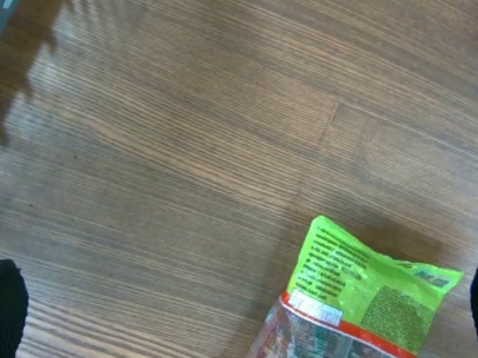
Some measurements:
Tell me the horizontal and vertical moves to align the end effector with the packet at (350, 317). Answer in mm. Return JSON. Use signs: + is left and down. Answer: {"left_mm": -75, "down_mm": 205}
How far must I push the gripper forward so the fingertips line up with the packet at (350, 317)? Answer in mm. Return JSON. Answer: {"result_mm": 168}
